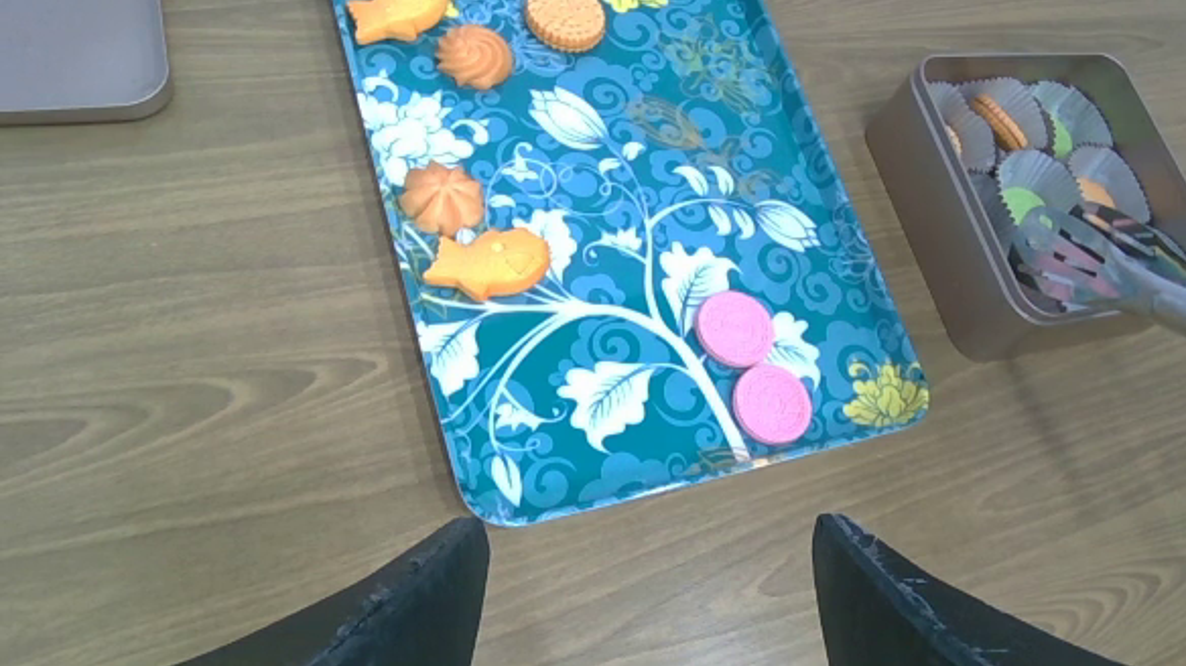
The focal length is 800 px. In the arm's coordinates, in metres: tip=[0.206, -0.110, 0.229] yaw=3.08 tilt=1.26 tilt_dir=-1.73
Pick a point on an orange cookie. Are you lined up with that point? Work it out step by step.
Orange cookie: pixel (565, 17)
Going straight down, the gripper lands at: (513, 653)
Error right in the picture ≈ 0.006 m
Error up in the picture ≈ 0.358 m
Picture right, in the arm's axes = (cos(yaw), sin(yaw)) = (cos(3.08), sin(3.08)) = (-0.998, 0.062)
Picture up, in the arm's axes = (-sin(yaw), cos(yaw)) = (-0.062, -0.998)
Move = error right * picture right + error up * picture up = 0.006 * (-0.998, 0.062) + 0.358 * (-0.062, -0.998) = (-0.028, -0.357) m
Target = tip + move = (0.206, -0.110) + (-0.028, -0.357) = (0.178, -0.467) m
Length of the move = sqrt((-0.028)^2 + (-0.357)^2) = 0.358 m
Lined up (within 0.02 m)? 0.358 >= 0.02, so no
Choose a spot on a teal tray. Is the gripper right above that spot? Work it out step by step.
Teal tray: pixel (665, 155)
Going straight down, the gripper lands at: (513, 653)
Error right in the picture ≈ 0.070 m
Error up in the picture ≈ 0.282 m
Picture right, in the arm's axes = (cos(yaw), sin(yaw)) = (cos(3.08), sin(3.08)) = (-0.998, 0.062)
Picture up, in the arm's axes = (-sin(yaw), cos(yaw)) = (-0.062, -0.998)
Move = error right * picture right + error up * picture up = 0.070 * (-0.998, 0.062) + 0.282 * (-0.062, -0.998) = (-0.087, -0.277) m
Target = tip + move = (0.206, -0.110) + (-0.087, -0.277) = (0.119, -0.387) m
Length of the move = sqrt((-0.087)^2 + (-0.277)^2) = 0.290 m
Lined up (within 0.02 m)? 0.290 >= 0.02, so no
